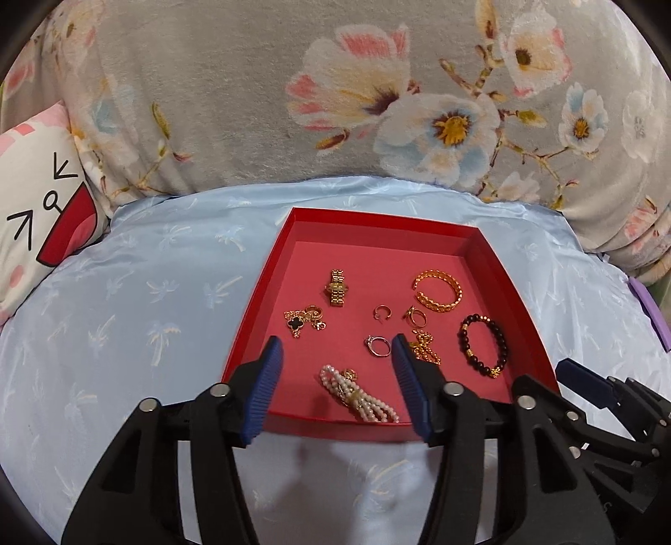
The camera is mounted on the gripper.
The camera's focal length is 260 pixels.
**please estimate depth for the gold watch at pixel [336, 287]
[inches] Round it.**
About 10 inches.

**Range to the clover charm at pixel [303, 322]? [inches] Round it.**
I'd say 9 inches.

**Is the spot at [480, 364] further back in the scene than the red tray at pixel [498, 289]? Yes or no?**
no

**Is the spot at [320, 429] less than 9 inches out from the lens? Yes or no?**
yes

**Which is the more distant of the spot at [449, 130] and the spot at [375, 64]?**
the spot at [449, 130]

